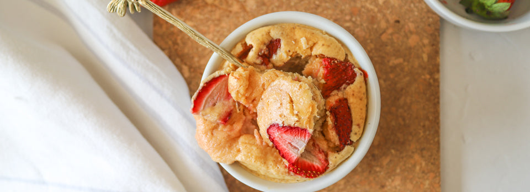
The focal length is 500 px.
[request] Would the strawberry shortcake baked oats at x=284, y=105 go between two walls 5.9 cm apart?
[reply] No
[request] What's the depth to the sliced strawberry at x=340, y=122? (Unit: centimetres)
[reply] Approx. 26.6 cm
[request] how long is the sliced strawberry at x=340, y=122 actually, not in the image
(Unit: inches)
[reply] Approx. 1.1 in
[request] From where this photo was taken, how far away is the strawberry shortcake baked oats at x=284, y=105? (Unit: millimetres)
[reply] Approx. 252 mm
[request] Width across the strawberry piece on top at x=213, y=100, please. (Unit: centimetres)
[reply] Approx. 2.2 cm
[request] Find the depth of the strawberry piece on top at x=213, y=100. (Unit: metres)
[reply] Approx. 0.270 m
